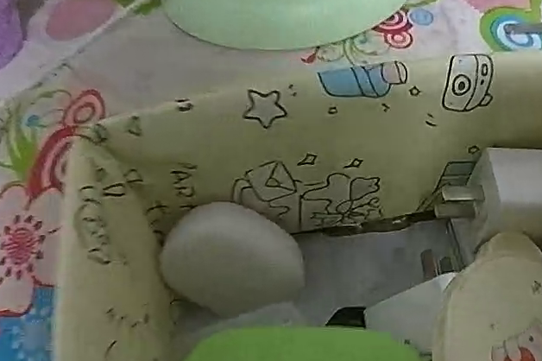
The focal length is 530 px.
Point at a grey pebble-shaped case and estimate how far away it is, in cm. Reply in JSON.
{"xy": [232, 256], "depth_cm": 18.8}
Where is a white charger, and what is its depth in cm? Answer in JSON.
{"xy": [538, 195], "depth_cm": 17.7}
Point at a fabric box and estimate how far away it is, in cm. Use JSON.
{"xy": [116, 277], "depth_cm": 15.6}
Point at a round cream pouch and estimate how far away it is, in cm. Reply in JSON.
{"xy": [521, 355], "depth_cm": 16.5}
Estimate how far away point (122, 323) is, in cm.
15.6
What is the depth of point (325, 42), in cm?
29.8
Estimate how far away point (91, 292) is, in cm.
14.1
